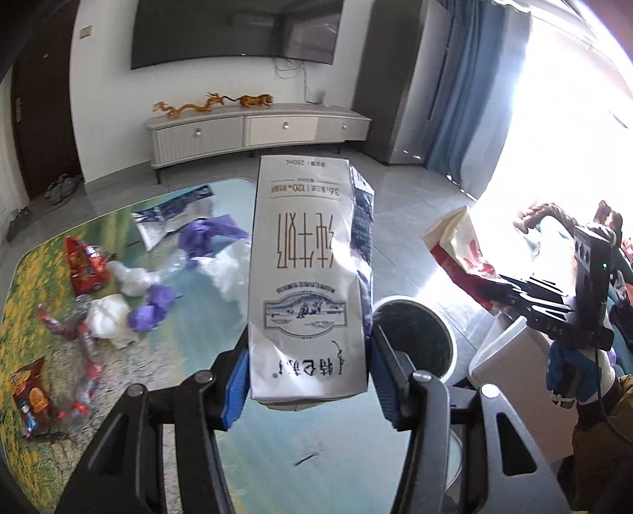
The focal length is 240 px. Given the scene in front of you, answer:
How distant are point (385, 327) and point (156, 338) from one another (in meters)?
0.539

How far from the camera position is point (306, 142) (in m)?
1.738

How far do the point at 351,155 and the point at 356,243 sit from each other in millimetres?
2201

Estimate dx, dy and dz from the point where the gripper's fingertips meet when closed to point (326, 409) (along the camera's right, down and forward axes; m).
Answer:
(0.013, 0.096, 0.064)

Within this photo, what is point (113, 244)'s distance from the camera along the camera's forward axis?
288 millimetres

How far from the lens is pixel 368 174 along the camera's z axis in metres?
1.755

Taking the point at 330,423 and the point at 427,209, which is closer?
the point at 330,423

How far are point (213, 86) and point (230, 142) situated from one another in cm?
48.0

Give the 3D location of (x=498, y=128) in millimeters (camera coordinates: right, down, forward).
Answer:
(1747, -1297, 1498)

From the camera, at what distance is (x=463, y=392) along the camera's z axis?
0.215ft

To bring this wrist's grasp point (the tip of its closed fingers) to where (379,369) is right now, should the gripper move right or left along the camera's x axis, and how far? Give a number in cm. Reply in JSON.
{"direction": "right", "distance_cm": 2.7}

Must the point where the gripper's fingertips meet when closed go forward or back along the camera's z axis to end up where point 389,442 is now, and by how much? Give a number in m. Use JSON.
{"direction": "forward", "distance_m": 0.043}

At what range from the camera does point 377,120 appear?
184.9cm

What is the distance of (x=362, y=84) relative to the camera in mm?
1794

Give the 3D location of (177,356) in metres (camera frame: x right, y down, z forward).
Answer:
(-0.136, 0.090, 0.205)

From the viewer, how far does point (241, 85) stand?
4.423ft

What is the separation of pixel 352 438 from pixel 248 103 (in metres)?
1.848

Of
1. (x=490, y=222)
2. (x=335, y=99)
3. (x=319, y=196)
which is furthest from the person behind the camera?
(x=335, y=99)

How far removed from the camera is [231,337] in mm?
231

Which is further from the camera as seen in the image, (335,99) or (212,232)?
(335,99)

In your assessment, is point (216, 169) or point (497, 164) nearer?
point (216, 169)

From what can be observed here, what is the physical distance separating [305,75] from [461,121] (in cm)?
157.8

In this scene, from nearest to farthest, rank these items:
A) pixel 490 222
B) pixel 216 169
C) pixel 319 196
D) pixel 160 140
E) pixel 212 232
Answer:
pixel 319 196, pixel 212 232, pixel 160 140, pixel 216 169, pixel 490 222

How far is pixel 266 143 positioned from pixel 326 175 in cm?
169.3

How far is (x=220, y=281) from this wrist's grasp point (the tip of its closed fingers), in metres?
0.163

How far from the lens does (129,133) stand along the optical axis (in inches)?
43.71

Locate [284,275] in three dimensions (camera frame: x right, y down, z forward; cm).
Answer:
(-1.2, 0.4, 10.5)
